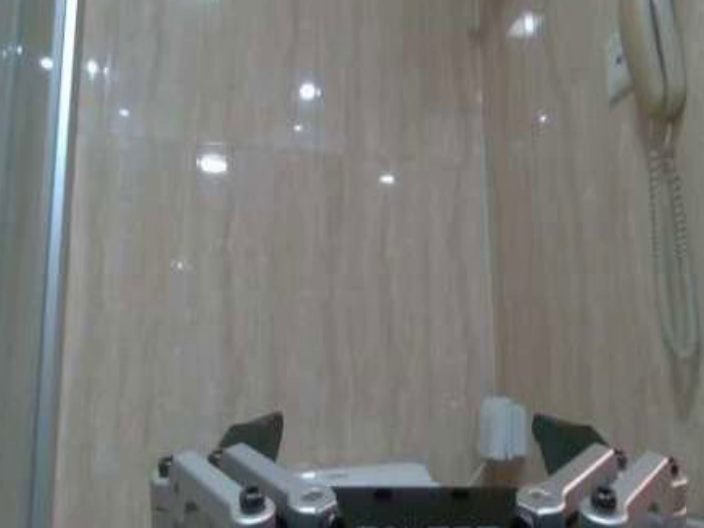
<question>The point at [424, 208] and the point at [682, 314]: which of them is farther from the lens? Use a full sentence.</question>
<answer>From the camera's viewpoint, the farther of the point at [424, 208] and the point at [682, 314] is the point at [424, 208].</answer>
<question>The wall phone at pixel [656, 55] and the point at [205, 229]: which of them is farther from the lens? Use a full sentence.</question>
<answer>From the camera's viewpoint, the farther of the wall phone at pixel [656, 55] and the point at [205, 229] is the point at [205, 229].</answer>
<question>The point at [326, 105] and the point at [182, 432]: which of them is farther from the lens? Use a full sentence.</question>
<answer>From the camera's viewpoint, the farther of the point at [326, 105] and the point at [182, 432] is the point at [326, 105].</answer>
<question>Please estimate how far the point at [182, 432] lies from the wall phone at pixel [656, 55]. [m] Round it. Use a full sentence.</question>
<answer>The distance from the point at [182, 432] to the wall phone at pixel [656, 55] is 1.1 m.</answer>
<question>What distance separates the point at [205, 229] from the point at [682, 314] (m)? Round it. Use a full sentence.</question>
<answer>From the point at [205, 229] to the point at [682, 314] it is 1.0 m.</answer>
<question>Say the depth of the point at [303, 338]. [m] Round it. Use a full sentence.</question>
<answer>The depth of the point at [303, 338] is 1.3 m.</answer>
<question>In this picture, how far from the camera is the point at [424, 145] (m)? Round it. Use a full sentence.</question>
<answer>From the lens, the point at [424, 145] is about 1.4 m away.</answer>
